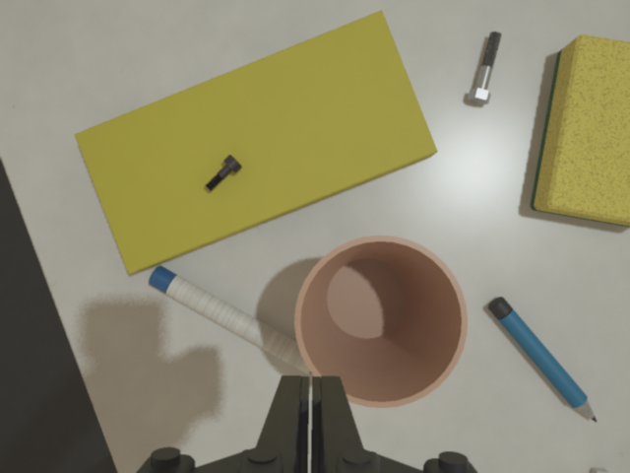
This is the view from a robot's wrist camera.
I'd like the distance from the camera to the cup at pixel 382,320. [cm] Format: JSON
Answer: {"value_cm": 35.0}
The spot at 457,271 is how far from the camera? [cm] Format: JSON
Answer: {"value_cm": 35.3}
The box at pixel 272,128 is how far from the camera? [cm] Format: JSON
Answer: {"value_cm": 32.9}
Could you check if the bolt at pixel 224,171 is closer to the camera than 17cm? Format: JSON
Answer: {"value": false}
